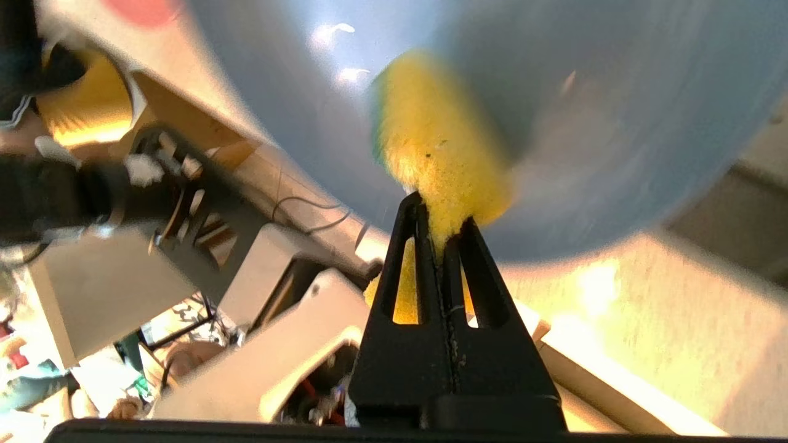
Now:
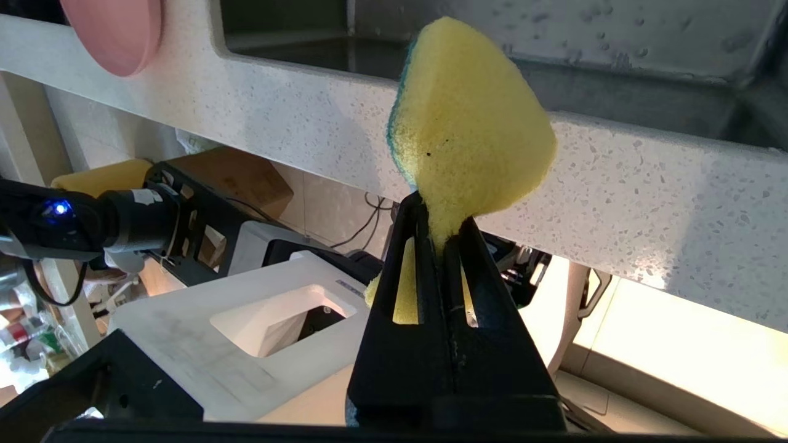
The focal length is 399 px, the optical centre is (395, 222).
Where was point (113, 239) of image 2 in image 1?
[105, 217]
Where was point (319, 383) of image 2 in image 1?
out of view
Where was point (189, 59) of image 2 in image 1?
hidden
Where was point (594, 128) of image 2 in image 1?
[756, 298]
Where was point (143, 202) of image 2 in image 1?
[140, 178]
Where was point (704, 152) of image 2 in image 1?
out of view
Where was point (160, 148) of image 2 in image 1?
hidden
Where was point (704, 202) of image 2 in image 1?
out of view
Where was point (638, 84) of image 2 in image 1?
[746, 190]
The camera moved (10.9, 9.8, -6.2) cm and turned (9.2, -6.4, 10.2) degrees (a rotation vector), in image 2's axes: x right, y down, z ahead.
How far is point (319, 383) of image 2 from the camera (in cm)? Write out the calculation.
Same point in image 1: out of view, so can't triangulate
Depth ≈ 28.7 cm
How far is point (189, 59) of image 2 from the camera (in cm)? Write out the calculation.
Same point in image 1: hidden, so can't triangulate
Depth ≈ 44.9 cm
